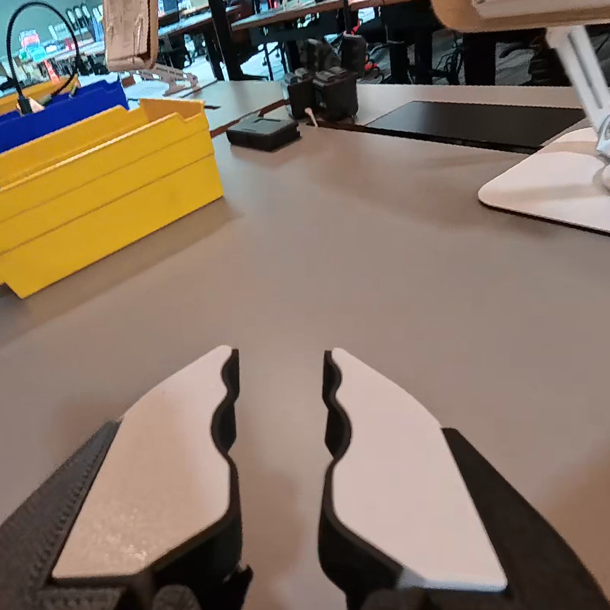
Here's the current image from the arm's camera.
The depth of the black box seen at (262, 130) is 65.7 cm.
Judging by eye, the yellow bin seen at (88, 197) is 44.4 cm from the camera.
The camera sees the grey table seen at (377, 266) at a depth of 34.2 cm.
